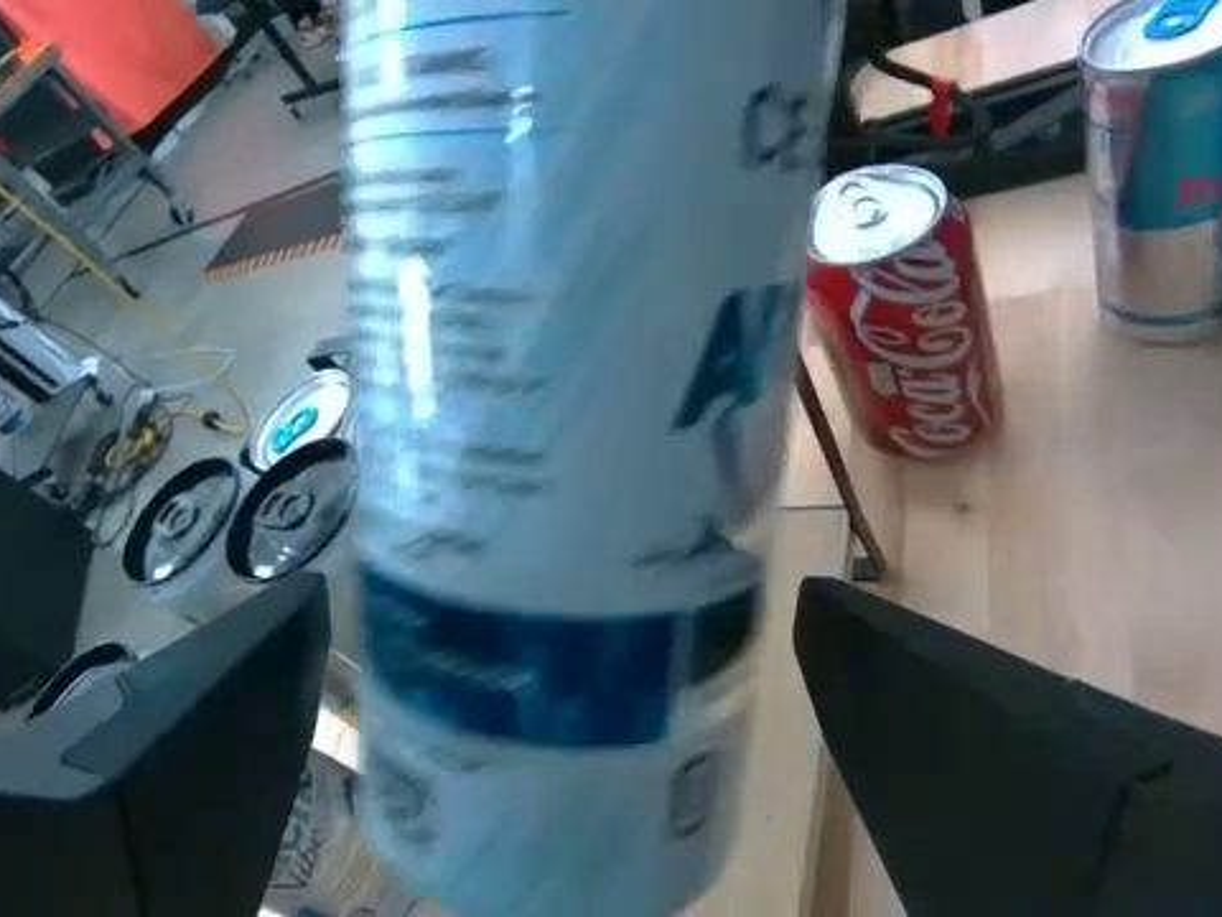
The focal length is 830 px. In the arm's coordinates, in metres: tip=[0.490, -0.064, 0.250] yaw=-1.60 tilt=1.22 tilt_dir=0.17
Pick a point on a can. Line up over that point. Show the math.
Can: at (556, 383)
Spot straight below the gripper: (564, 609)
Error right in the image: about 0.014 m
Error up in the image: about 0.002 m
Image right, in the arm's axes = (cos(yaw), sin(yaw)) = (cos(-1.60), sin(-1.60)) = (-0.029, -1.000)
Image up, in the arm's axes = (-sin(yaw), cos(yaw)) = (1.000, -0.029)
Move = error right * image right + error up * image up = 0.014 * (-0.029, -1.000) + 0.002 * (1.000, -0.029) = (0.002, -0.014) m
Target = tip + move = (0.490, -0.064) + (0.002, -0.014) = (0.492, -0.078) m
Distance to move = sqrt(0.002^2 + (-0.014)^2) = 0.014 m
Lined up already (within 0.02 m)? 0.014 < 0.02, so yes
